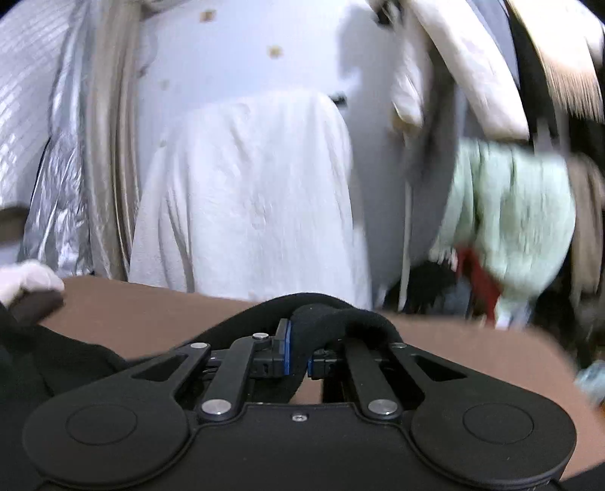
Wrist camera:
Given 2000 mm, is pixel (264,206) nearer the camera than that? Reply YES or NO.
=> YES
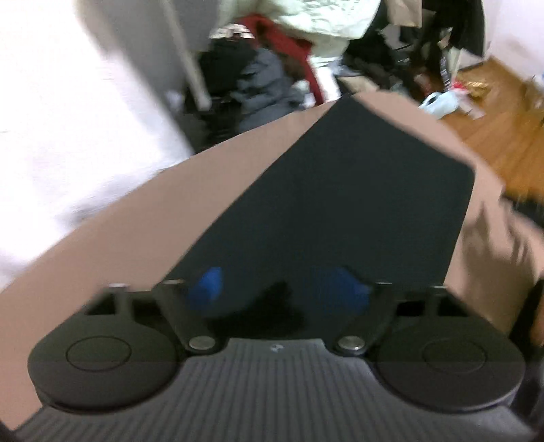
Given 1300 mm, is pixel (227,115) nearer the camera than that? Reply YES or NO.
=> YES
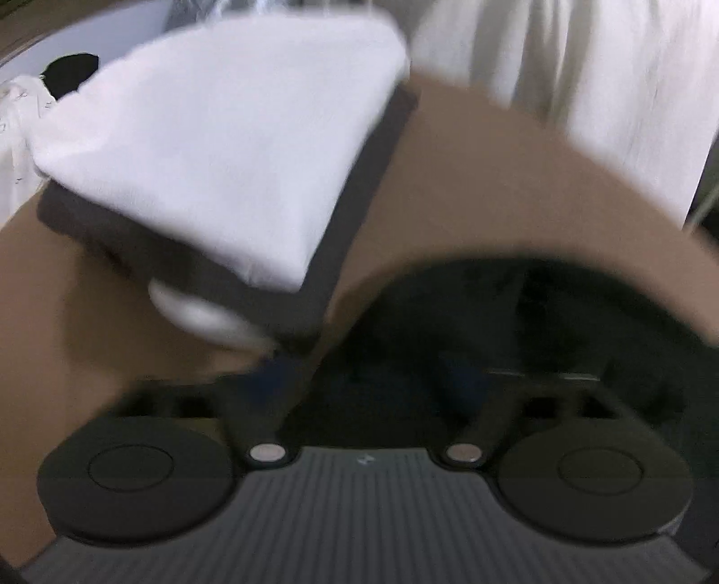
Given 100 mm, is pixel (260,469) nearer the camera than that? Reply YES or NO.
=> YES
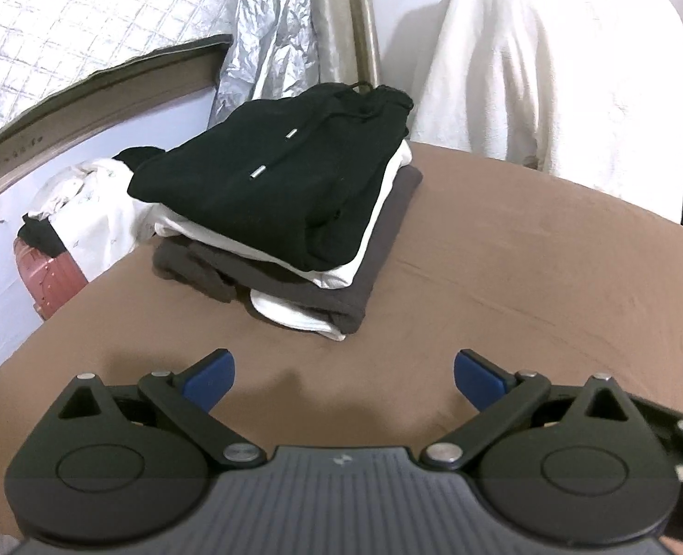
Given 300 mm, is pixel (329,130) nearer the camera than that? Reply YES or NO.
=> NO
